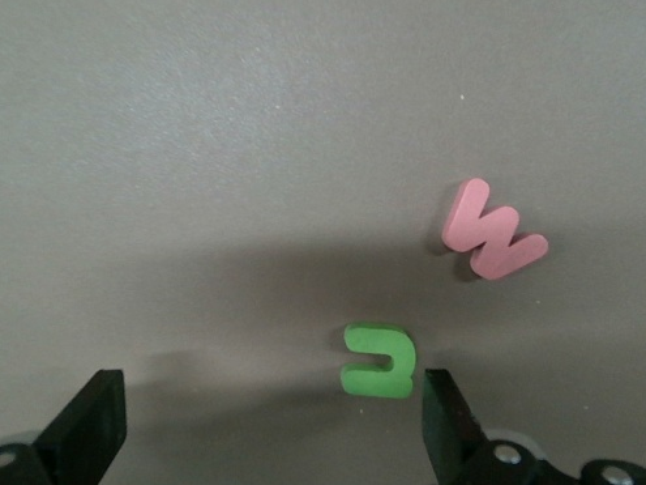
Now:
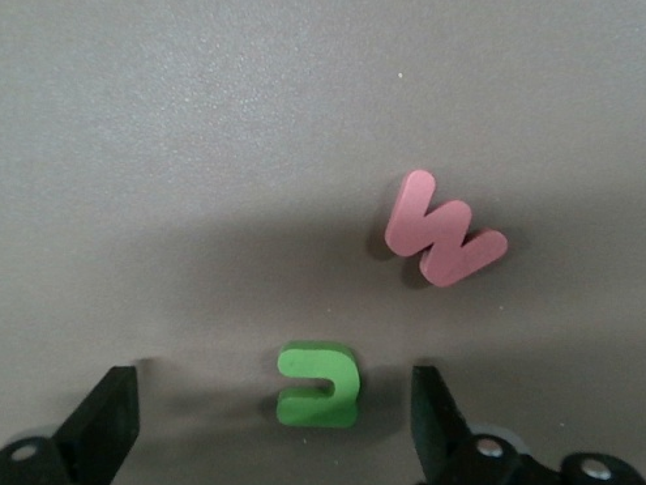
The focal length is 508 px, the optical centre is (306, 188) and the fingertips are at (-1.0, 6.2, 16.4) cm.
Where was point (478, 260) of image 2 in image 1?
[522, 259]
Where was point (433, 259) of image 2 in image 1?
[484, 256]
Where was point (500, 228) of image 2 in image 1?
[542, 232]
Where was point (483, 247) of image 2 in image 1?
[527, 248]
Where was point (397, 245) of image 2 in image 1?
[452, 242]
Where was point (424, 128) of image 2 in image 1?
[480, 143]
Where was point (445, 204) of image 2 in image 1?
[497, 209]
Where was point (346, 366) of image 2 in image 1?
[405, 345]
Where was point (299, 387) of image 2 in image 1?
[362, 362]
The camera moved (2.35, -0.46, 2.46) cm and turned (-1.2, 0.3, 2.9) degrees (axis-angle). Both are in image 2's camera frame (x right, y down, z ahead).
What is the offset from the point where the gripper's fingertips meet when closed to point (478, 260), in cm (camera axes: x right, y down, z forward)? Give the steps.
Match in image 1: (522, 259)
Lens distortion: small
Corrected for the turn = (522, 259) rotated by (1.2, -0.3, -2.9) degrees = (521, 237)
Shift in x = 521 - 478 = 43 px
Pixels from centre = 521 - 306 = 215 px
Depth = (focal length * move right - pixels from centre * move ahead) / shift = (508 * 2.35 - 215 * 2.46) / 43 = (1193.8 - 528.9) / 43 = 664.9 / 43 = 15.5 cm
Right of the camera = (x - centre x) * depth / focal length = (478 - 306) * 15.5 / 508 = 5.2 cm
Down from the camera = (y - centre y) * depth / focal length = (260 - 188) * 15.5 / 508 = 2.2 cm
From the fingertips = (right, down, depth) - fingertips = (5.2, 2.2, 15.5) - (-1.0, 6.2, 16.4) = (6.2, -4.0, -0.9) cm
Between the fingers? no
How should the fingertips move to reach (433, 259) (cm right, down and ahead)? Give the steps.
Match in image 1: (484, 256)
Lens distortion: small
Corrected for the turn = (484, 256) rotated by (1.2, -0.3, -2.9) degrees = (484, 236)
Shift in x = 484 - 433 = 51 px
Pixels from centre = 484 - 306 = 178 px
Depth = (focal length * move right - pixels from centre * move ahead) / shift = (508 * 2.35 - 178 * 2.46) / 51 = (1193.8 - 437.88) / 51 = 755.92 / 51 = 14.8 cm
Right of the camera = (x - centre x) * depth / focal length = (433 - 306) * 14.8 / 508 = 3.7 cm
Down from the camera = (y - centre y) * depth / focal length = (259 - 188) * 14.8 / 508 = 2.1 cm
From the fingertips = (right, down, depth) - fingertips = (3.7, 2.1, 14.8) - (-1.0, 6.2, 16.4) = (4.7, -4.1, -1.6) cm
Between the fingers? no
